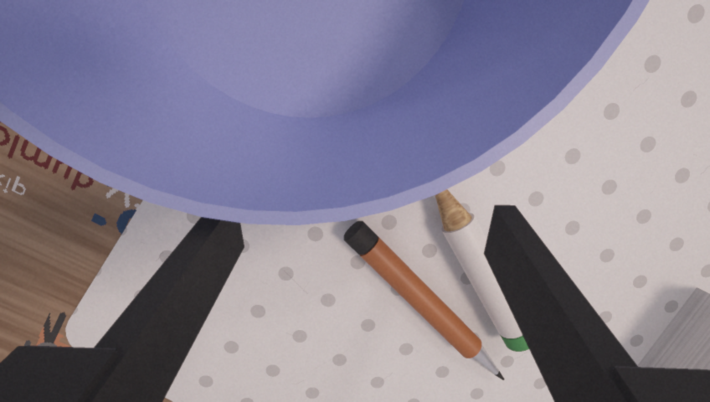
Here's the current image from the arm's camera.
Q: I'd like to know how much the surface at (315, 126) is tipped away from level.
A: 66°
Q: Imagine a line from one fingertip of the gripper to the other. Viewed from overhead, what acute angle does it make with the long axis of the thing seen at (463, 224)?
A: 58°
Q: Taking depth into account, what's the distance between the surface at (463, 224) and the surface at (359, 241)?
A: 2 inches
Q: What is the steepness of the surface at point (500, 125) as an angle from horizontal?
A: 82°
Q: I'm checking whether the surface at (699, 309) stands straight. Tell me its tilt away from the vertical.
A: 0°
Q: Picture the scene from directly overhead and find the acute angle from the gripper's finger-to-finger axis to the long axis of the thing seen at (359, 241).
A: 46°
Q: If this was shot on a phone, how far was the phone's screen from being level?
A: 15°
